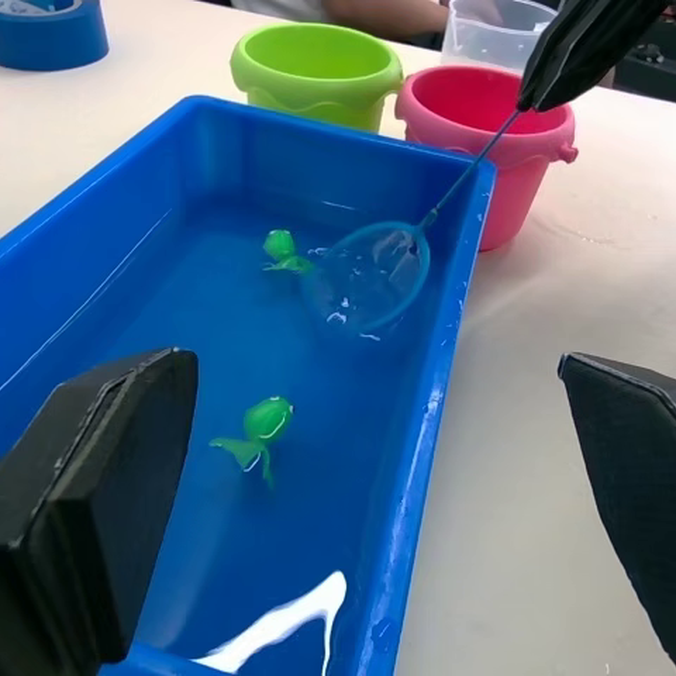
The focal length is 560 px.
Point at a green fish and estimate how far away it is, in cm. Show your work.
Pixel: (268, 421)
Edges: (240, 465), (289, 403)
Size in the image = √((289 - 240)² + (465 - 403)²) = 79 px
Real size ≈ 3.2 cm
Distance from the camera = focal length × real size / size in the image = 560 × 3.2 / 79 = 22.7 cm
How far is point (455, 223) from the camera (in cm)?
30.0
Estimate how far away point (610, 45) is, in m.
0.262
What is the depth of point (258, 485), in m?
0.212
